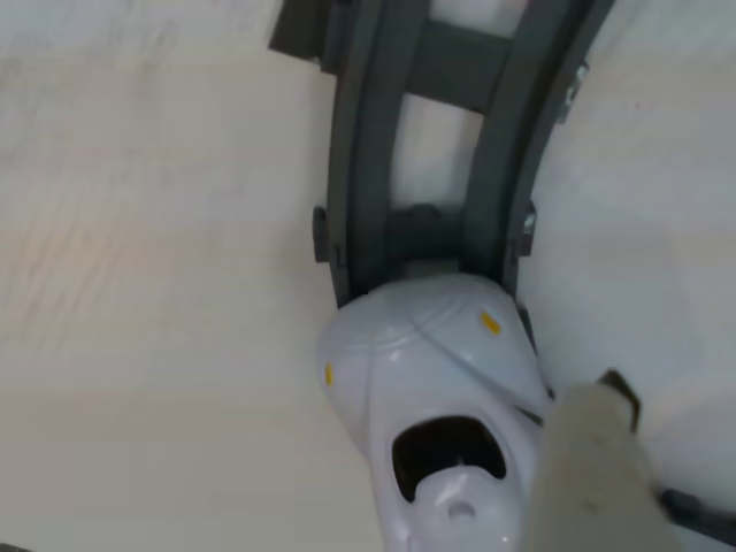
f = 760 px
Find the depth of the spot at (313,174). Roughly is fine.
About 0.15 meters
